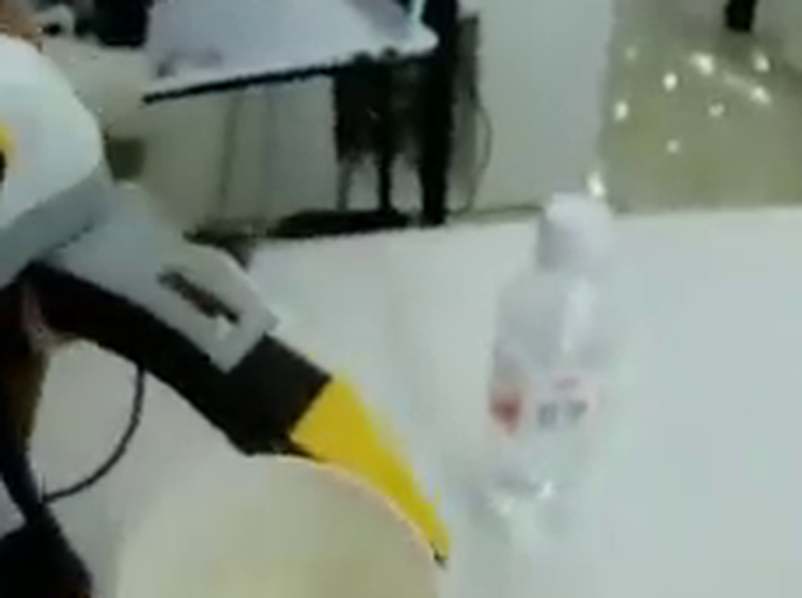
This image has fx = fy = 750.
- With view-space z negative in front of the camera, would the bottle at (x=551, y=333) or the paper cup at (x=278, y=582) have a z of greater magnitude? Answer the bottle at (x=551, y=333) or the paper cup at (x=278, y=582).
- The bottle.
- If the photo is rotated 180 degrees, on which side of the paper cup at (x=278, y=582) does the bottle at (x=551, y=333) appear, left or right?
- Left.
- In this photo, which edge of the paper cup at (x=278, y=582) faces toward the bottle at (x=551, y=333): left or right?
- Right.
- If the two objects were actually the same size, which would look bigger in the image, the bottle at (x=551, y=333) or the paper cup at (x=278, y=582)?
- The paper cup.
